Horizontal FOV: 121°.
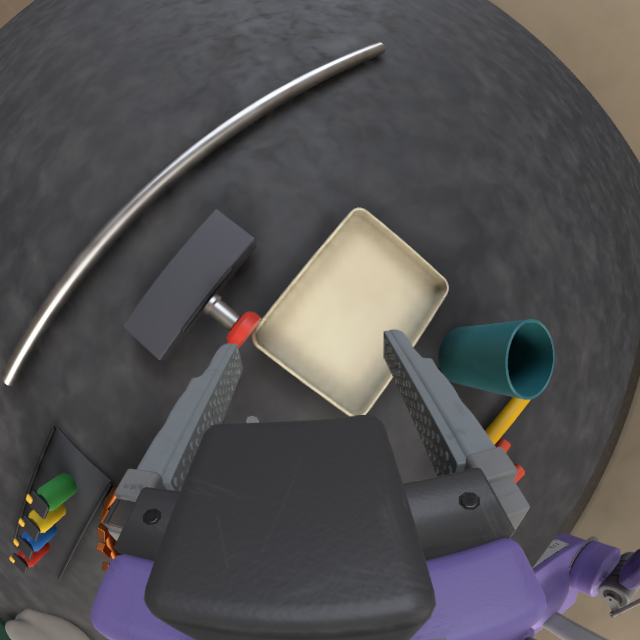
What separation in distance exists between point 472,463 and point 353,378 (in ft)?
0.733

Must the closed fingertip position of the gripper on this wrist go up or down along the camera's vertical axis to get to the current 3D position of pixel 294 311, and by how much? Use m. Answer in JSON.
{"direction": "up", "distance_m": 0.025}

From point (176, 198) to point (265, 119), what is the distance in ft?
0.460

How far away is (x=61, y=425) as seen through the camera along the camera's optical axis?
0.238 metres

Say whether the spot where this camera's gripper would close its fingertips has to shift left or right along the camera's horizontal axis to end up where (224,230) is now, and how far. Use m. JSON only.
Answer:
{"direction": "left", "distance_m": 0.082}

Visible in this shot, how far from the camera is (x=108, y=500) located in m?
0.215

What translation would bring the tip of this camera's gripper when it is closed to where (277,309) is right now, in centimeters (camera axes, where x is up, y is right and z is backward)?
(2.7, -3.5, -11.4)

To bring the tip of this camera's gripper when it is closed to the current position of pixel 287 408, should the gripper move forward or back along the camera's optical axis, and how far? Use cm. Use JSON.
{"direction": "forward", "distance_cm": 11.5}

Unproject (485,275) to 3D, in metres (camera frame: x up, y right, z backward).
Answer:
(0.054, 0.203, -0.330)

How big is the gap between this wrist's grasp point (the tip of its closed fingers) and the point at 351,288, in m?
0.142

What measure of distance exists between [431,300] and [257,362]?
0.191 meters

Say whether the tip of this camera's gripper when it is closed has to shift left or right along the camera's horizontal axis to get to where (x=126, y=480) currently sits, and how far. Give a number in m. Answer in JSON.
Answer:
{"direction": "left", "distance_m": 0.051}

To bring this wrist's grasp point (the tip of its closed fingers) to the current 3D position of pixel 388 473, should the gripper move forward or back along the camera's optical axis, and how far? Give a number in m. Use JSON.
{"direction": "back", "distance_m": 0.132}

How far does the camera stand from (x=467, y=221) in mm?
331

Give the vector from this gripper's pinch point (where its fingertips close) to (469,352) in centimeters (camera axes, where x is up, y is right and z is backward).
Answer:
(-1.3, 14.2, -8.6)

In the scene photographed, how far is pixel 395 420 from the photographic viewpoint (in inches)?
11.78

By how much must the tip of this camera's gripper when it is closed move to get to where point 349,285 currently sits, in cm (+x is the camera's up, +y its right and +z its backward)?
(5.1, 3.4, -12.8)

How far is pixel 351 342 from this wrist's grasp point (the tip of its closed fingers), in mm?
130

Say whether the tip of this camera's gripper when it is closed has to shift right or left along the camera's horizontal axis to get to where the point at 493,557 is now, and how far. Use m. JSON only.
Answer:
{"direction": "right", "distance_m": 0.035}

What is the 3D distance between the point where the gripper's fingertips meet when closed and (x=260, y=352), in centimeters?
12.6
